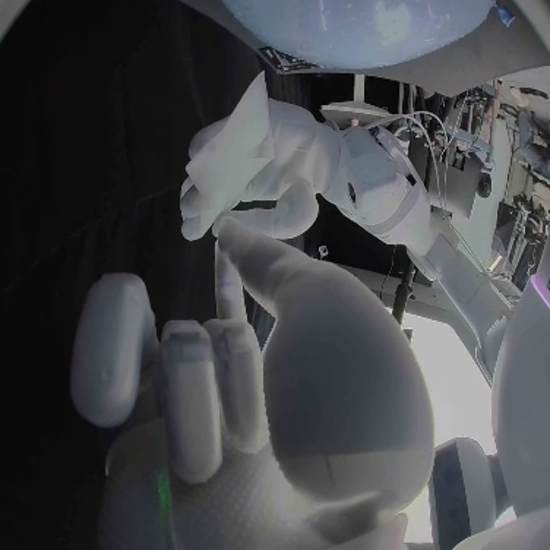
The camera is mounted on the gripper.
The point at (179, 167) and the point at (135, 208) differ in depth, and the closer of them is the point at (135, 208).
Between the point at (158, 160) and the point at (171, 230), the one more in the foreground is the point at (158, 160).
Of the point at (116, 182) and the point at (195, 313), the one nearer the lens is the point at (116, 182).
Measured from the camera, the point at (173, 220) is 0.659 m away.
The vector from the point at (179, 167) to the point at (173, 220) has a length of 0.158 m.
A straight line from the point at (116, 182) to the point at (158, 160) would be 0.164 m long.
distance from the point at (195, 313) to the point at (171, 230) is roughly 0.336 m
